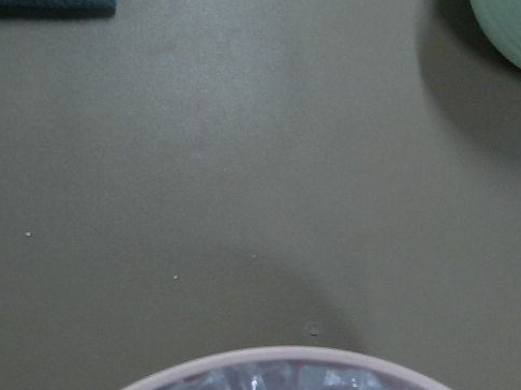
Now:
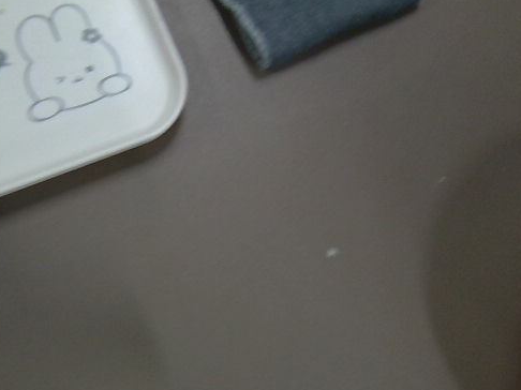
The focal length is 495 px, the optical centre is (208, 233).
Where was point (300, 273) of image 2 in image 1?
out of view
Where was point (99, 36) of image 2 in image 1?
out of view
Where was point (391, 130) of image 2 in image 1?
out of view
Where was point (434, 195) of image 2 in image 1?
[8, 249]
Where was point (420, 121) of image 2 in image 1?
[40, 152]
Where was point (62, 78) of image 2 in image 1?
out of view
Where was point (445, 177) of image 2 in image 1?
[36, 232]
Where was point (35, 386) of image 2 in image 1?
out of view
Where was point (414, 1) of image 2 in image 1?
[102, 3]
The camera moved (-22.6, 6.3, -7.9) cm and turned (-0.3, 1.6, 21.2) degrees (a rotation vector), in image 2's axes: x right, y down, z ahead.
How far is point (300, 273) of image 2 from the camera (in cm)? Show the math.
Same point in image 1: out of view, so can't triangulate
Depth by eye ≈ 28.5 cm
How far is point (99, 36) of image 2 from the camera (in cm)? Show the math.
Same point in image 1: out of view, so can't triangulate
Depth by eye ≈ 29.3 cm
